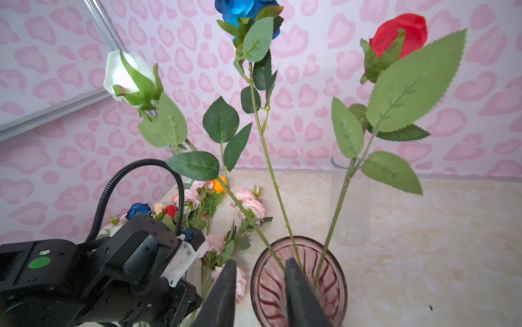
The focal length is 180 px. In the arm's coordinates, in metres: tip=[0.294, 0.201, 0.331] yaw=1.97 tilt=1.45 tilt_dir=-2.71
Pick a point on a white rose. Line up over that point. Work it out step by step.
White rose: pixel (117, 75)
Spot straight below the gripper: below the image
Error right in the image: about -0.116 m
Error up in the image: about 0.149 m
Image right, in the arm's axes = (cos(yaw), sin(yaw)) = (cos(1.97), sin(1.97)) = (-0.389, 0.921)
Image up, in the arm's axes = (-sin(yaw), cos(yaw)) = (-0.921, -0.389)
Move = error right * image right + error up * image up = -0.116 * (-0.389, 0.921) + 0.149 * (-0.921, -0.389) = (-0.092, -0.165) m
New position = tip + move = (0.294, 0.201) + (-0.092, -0.165) = (0.202, 0.036) m
Length of the move = sqrt((-0.092)^2 + (-0.165)^2) = 0.189 m
Lined up before the move (within 0.02 m)? 0.189 >= 0.02, so no
